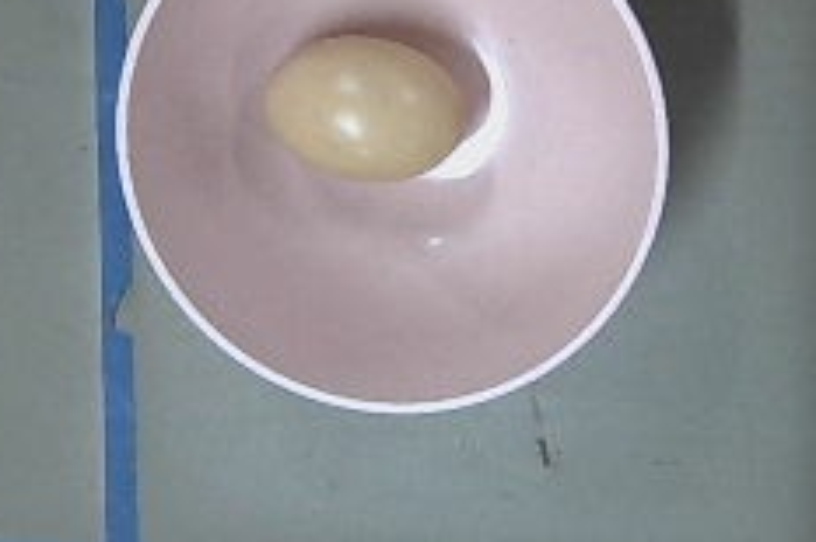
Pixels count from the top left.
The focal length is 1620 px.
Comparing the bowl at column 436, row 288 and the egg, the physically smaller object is the egg.
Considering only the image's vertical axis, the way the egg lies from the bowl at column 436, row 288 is up.
